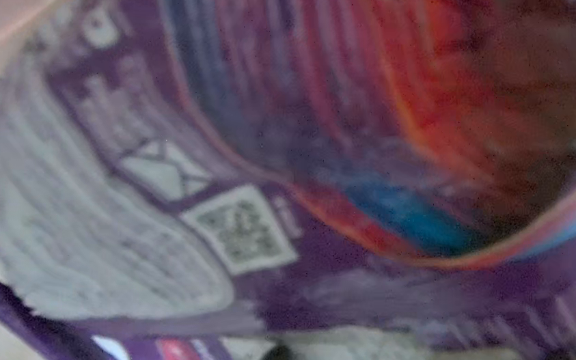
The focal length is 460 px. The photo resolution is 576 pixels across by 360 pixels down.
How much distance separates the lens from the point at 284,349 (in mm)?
98

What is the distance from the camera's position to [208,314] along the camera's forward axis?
0.090 metres

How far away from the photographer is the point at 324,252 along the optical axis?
76 millimetres

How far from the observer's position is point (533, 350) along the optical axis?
78 millimetres

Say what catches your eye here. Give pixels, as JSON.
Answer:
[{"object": "purple packet", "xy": [400, 91]}]

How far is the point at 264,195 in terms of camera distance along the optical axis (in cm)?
7.5
